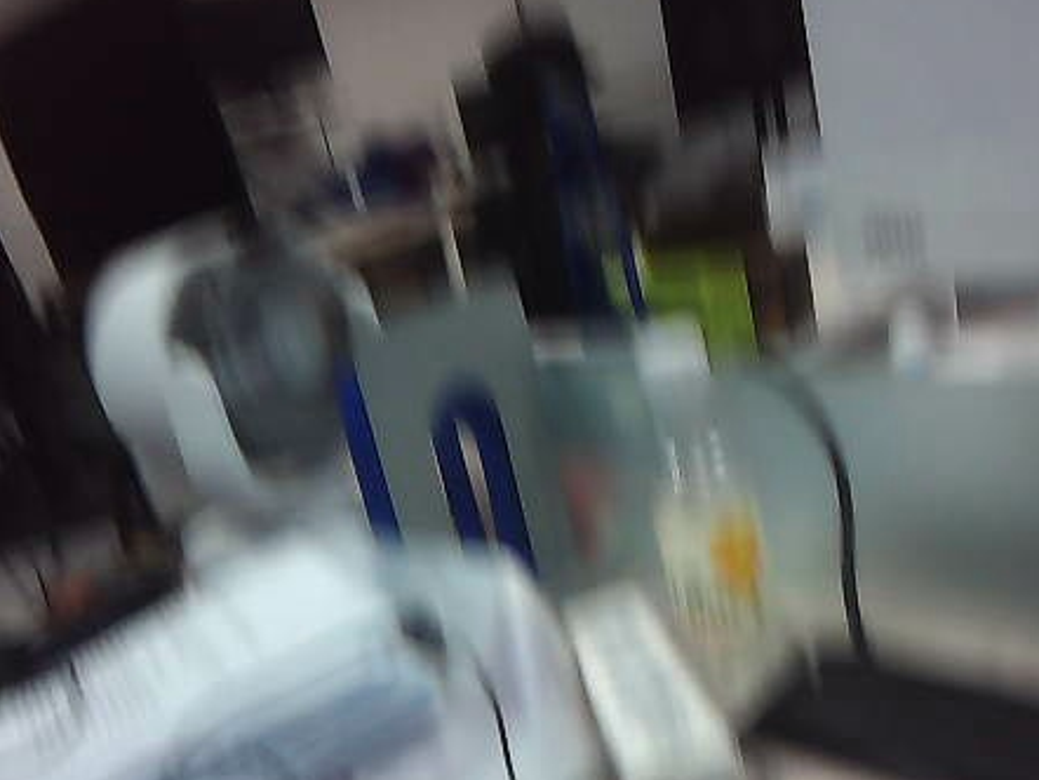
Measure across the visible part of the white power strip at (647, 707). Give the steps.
Real size: about 5.7 cm
Edge pixels: (600, 725), (699, 688)
Size in the image = sqrt((699 - 600)^2 + (725 - 688)^2) = 106 px
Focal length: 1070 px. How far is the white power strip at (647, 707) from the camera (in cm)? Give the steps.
Distance = focal length * real size / size in the image = 1070 * 5.7 / 106 = 57.5 cm
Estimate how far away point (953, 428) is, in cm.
60.3
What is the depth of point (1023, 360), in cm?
55.9
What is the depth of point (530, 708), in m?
0.576
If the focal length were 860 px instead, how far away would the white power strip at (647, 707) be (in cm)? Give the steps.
Distance = focal length * real size / size in the image = 860 * 5.7 / 106 = 46.2 cm
